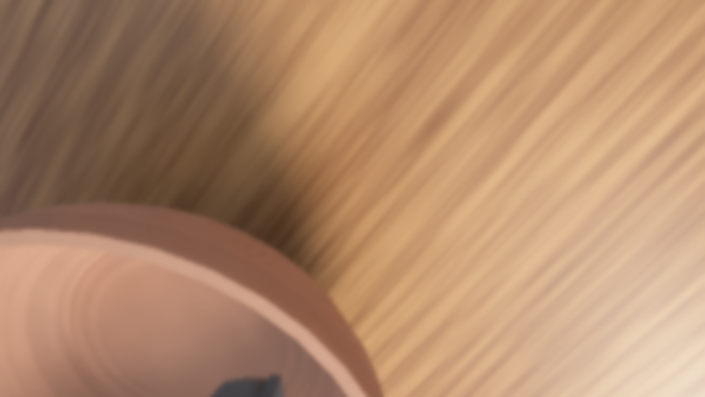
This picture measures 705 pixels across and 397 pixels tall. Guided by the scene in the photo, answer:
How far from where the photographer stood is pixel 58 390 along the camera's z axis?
0.661ft

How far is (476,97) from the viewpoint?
149 millimetres

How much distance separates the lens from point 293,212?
173 millimetres

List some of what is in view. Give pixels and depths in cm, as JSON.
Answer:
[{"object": "bowl", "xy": [90, 385], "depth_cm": 20.4}]

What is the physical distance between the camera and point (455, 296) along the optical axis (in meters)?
0.176

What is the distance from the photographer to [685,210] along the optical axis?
0.152 metres

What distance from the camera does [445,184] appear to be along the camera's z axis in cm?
16.1

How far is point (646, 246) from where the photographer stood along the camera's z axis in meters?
0.158
